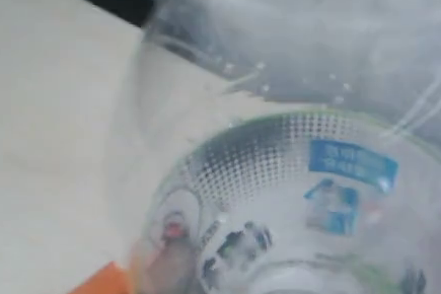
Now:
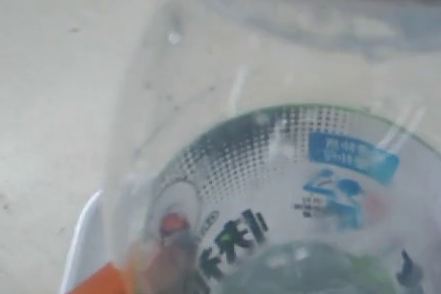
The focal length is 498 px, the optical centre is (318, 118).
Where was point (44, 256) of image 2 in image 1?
out of view
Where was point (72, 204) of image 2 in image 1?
out of view
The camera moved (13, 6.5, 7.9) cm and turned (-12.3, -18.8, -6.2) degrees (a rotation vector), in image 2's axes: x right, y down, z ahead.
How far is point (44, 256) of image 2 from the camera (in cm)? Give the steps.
In image 1: out of view, so can't triangulate
Depth by eye: about 22.5 cm
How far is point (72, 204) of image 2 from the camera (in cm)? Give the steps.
In image 1: out of view, so can't triangulate
Depth by eye: about 24.0 cm
